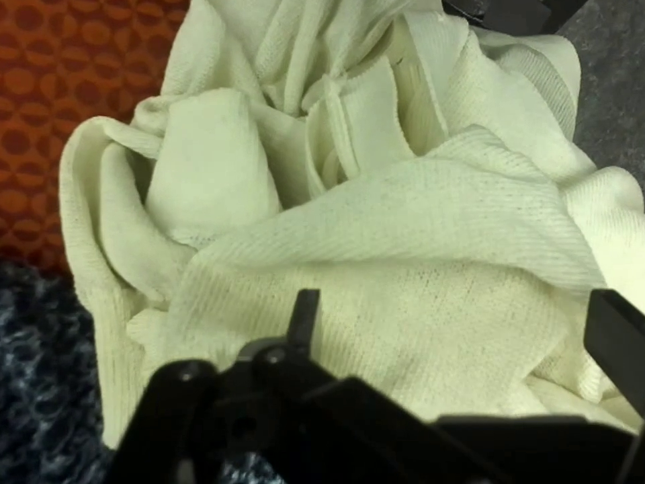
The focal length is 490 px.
If I'm looking through this camera, how far away is point (366, 431)? Round it.

About 3 inches.

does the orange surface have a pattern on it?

yes, it's patterned with circles

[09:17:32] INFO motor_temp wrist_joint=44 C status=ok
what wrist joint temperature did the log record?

the log recorded 44 c for the wrist joint.

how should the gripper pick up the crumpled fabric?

pinch a raised fold and lift slowly so the knit doesn't snag or stretch.

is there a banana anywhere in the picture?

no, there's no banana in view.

